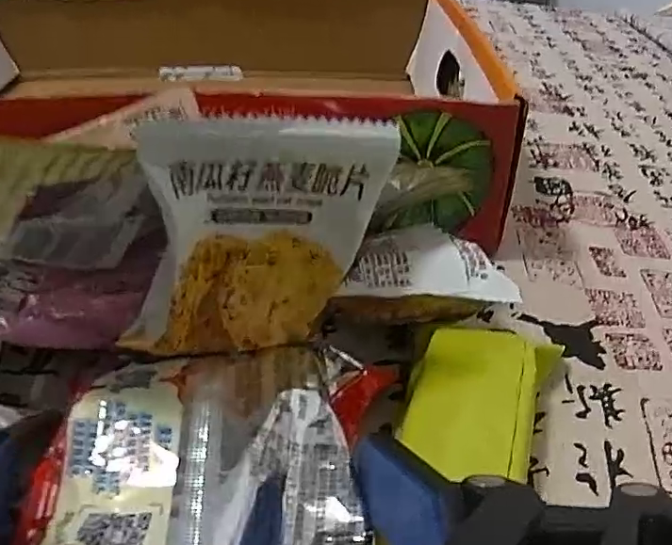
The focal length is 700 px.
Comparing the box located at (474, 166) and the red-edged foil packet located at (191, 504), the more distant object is the box.
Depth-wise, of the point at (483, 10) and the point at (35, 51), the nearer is the point at (35, 51).
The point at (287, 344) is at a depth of 192 millimetres.
